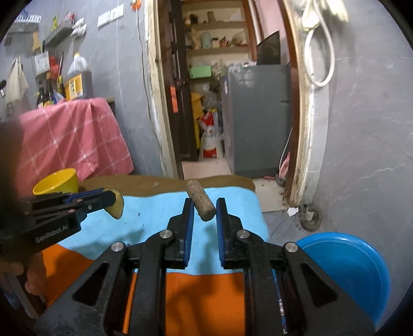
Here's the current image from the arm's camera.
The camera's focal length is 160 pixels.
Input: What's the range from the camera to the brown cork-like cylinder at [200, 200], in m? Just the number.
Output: 0.120
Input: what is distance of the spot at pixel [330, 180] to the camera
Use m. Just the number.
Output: 0.610
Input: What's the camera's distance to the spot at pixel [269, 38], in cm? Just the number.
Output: 87.4
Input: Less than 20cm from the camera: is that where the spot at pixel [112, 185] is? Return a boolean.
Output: false
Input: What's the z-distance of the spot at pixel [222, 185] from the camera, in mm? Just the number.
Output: 255
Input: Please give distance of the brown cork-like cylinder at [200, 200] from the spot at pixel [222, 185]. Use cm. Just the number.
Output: 14.0
